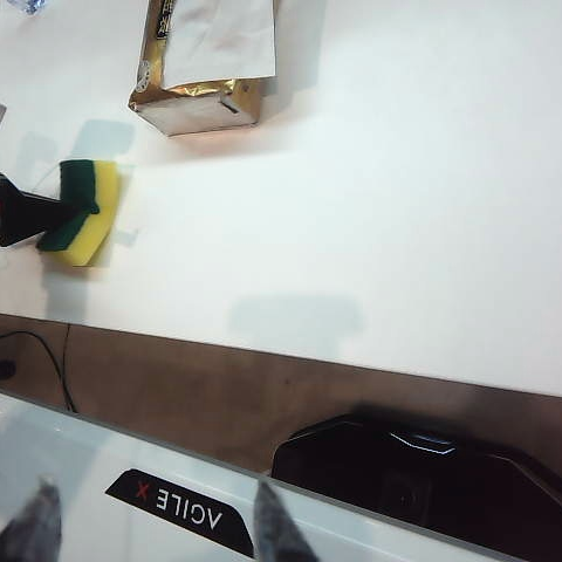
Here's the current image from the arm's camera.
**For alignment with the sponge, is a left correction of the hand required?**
yes

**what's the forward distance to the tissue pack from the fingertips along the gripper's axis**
approx. 34.8 cm

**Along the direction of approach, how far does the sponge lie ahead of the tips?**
approx. 41.9 cm

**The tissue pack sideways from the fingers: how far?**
right: 0.6 cm

